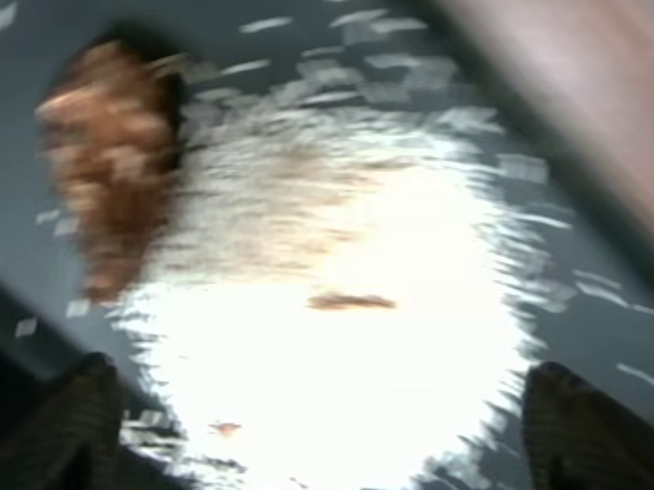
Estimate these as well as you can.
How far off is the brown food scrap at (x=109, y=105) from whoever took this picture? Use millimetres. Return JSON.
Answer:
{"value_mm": 153}
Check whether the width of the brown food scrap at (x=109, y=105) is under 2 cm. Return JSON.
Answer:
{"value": false}
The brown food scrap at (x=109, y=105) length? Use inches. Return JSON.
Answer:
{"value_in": 2.4}
